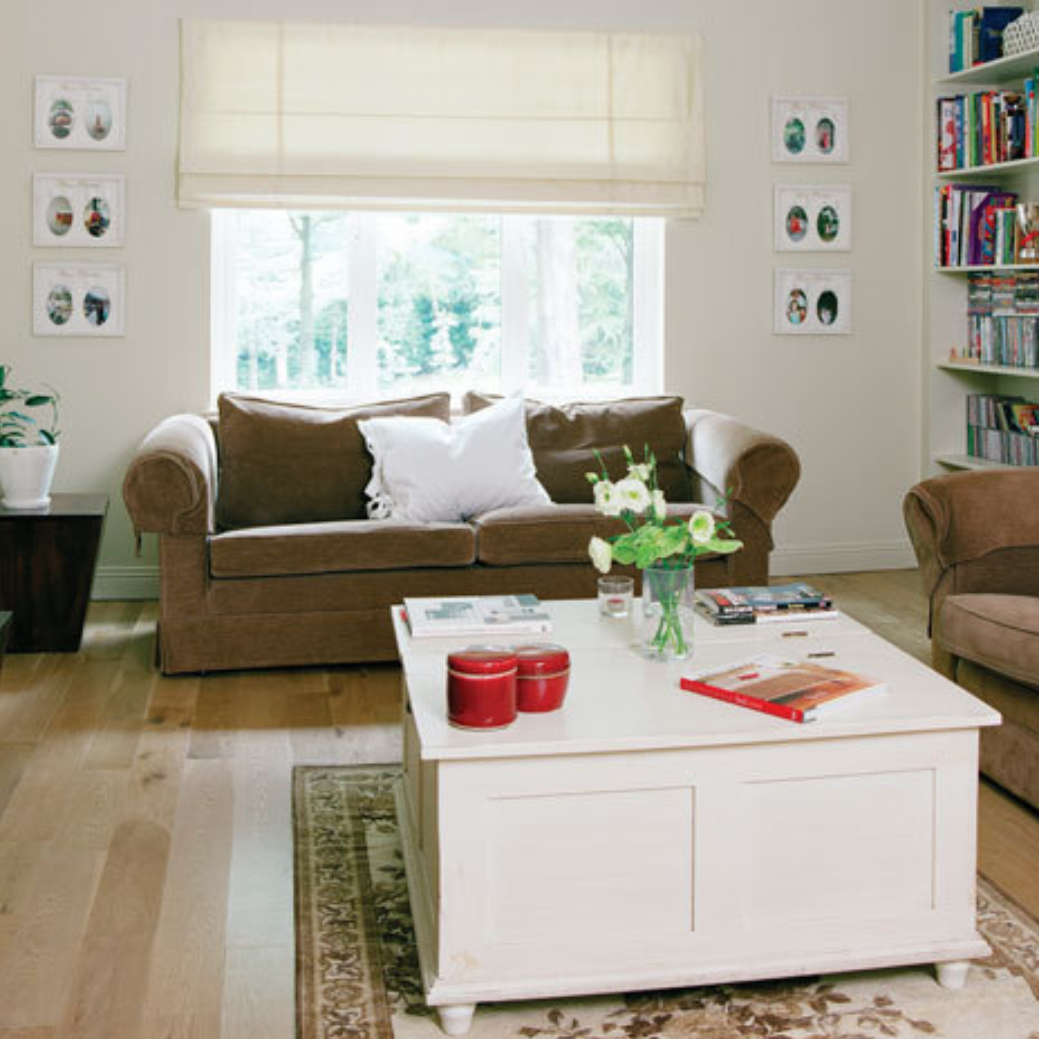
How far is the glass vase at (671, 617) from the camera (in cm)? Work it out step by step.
Opposite edges: (668, 562), (668, 661)
Physical span ≈ 18.8 cm
Span in pixels = 661 - 562 = 99 px
Focal length ≈ 1550 px
Distance from the camera = focal length × physical span / span in pixels = 1550 × 18.8 / 99 = 294.3 cm
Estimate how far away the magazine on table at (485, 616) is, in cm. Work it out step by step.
Opposite edges: (403, 618), (549, 614)
Physical span ≈ 30.9 cm
Span in pixels = √((549 - 403)² + (618 - 614)²) = 146 px
Distance from the camera = focal length × physical span / span in pixels = 1550 × 30.9 / 146 = 328.0 cm
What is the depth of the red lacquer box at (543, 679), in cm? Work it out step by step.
Opposite edges: (543, 645), (543, 713)
Physical span ≈ 11.4 cm
Span in pixels = 713 - 645 = 68 px
Distance from the camera = focal length × physical span / span in pixels = 1550 × 11.4 / 68 = 259.9 cm
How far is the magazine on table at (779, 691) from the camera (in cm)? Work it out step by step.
Opposite edges: (680, 689), (877, 685)
Physical span ≈ 34.0 cm
Span in pixels = √((877 - 680)² + (689 - 685)²) = 197 px
Distance from the camera = focal length × physical span / span in pixels = 1550 × 34.0 / 197 = 267.5 cm
